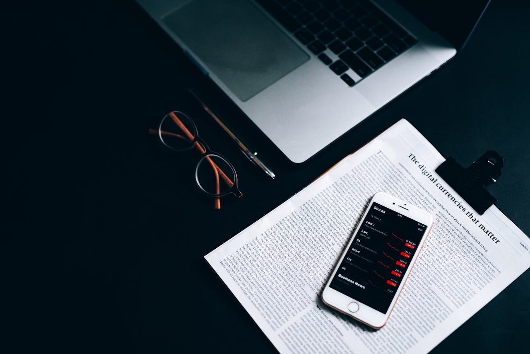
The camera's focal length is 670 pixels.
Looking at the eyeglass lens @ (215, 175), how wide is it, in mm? 50 millimeters
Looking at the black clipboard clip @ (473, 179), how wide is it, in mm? 69 millimeters
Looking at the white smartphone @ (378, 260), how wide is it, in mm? 74 millimeters
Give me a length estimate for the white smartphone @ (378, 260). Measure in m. 0.138 meters
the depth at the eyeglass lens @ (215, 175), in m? 0.780 meters
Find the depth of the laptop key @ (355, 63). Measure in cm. 80.3 centimeters
